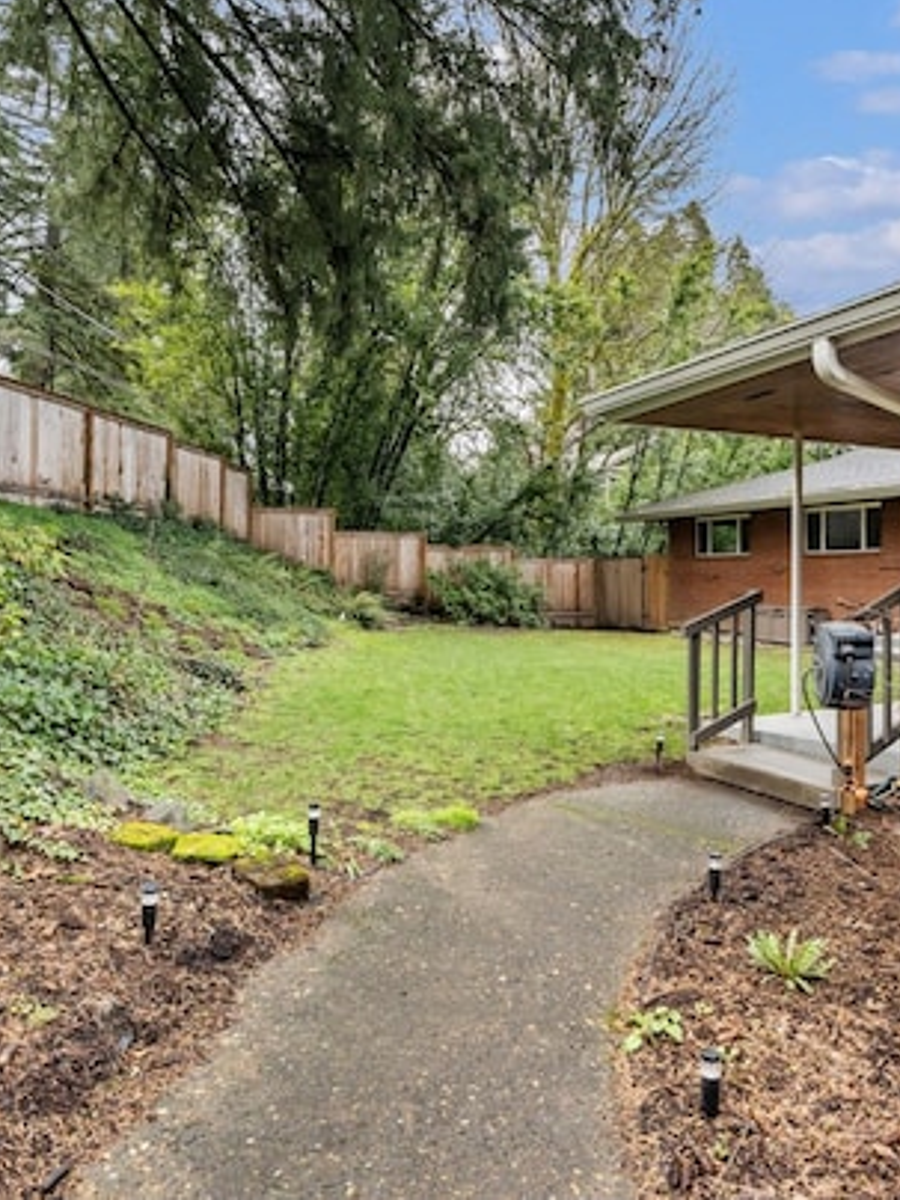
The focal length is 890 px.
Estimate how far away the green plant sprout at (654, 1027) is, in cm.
299.0
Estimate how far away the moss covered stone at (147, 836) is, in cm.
429.7
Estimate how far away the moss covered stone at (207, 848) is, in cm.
426.2
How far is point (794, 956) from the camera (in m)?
3.31
